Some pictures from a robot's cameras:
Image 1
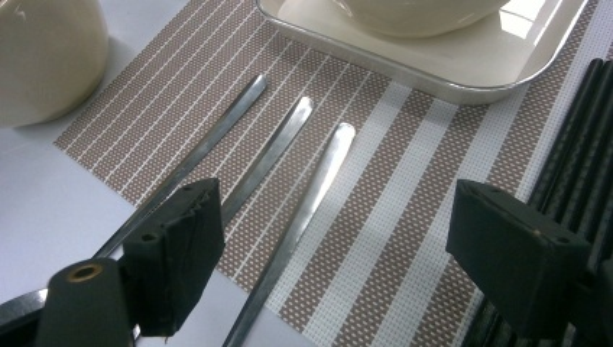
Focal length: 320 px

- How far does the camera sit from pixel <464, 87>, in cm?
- 12.4 cm
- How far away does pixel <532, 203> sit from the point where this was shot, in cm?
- 11.9 cm
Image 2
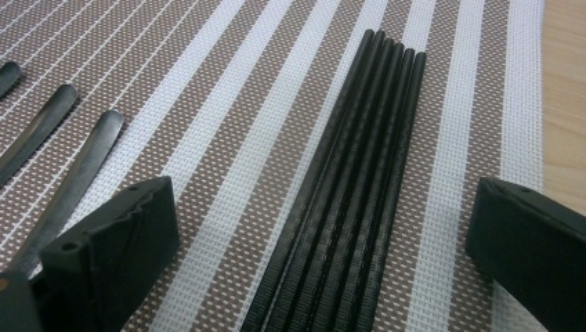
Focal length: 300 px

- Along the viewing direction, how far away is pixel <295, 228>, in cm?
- 9.6 cm
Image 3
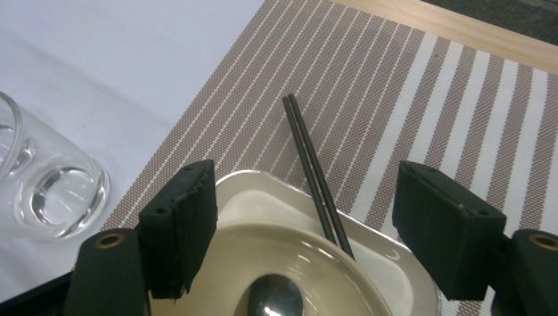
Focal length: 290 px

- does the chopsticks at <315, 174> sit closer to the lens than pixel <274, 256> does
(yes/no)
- no
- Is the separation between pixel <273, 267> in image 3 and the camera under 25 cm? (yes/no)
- yes
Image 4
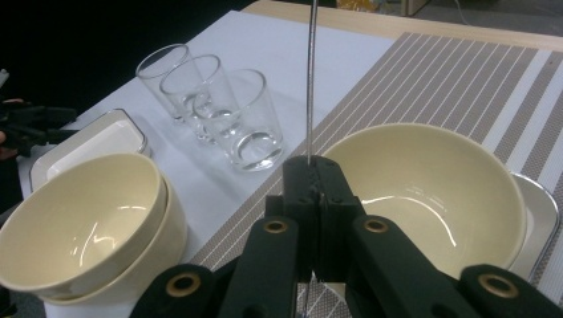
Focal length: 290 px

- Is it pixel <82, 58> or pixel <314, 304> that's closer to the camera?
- pixel <314, 304>
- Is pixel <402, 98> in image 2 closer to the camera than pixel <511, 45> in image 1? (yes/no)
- yes
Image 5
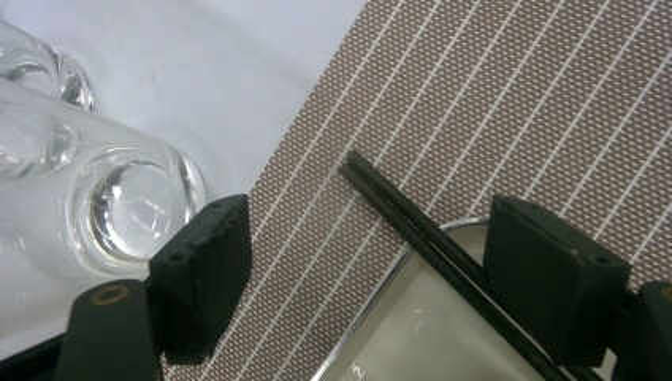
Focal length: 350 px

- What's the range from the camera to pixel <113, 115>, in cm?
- 16.0 cm
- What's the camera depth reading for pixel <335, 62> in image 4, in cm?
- 39.8 cm
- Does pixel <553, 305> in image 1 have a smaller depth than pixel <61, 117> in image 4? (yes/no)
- yes
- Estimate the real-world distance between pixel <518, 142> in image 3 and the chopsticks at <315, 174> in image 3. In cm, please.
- 15.2 cm
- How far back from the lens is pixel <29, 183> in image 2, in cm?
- 10.6 cm
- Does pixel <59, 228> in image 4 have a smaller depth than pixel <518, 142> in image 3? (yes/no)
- no
